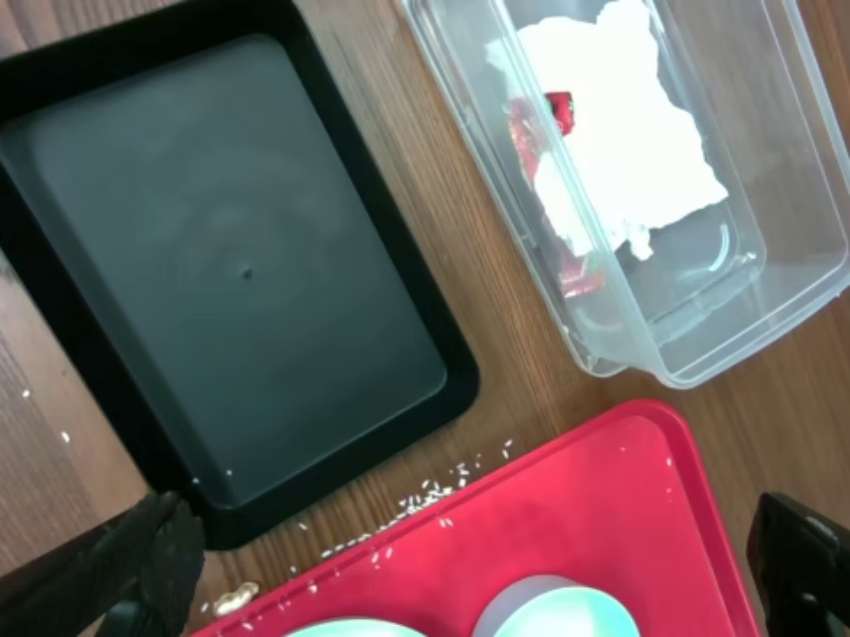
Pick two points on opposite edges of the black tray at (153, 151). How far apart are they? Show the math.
Actual span ≈ 28.9 cm
Edges: (91, 34), (353, 475)
Span in pixels = √((353 − 91)² + (475 − 34)²) = 513 px
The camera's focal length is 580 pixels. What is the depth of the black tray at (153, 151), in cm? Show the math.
Distance = focal length × actual span ÷ span in pixels = 580 × 28.9 ÷ 513 = 32.7 cm
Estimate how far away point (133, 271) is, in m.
0.326
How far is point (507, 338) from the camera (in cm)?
40.1
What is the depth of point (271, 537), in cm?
35.2
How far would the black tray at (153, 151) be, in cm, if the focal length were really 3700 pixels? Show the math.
Distance = focal length × actual span ÷ span in pixels = 3700 × 28.9 ÷ 513 = 208.4 cm
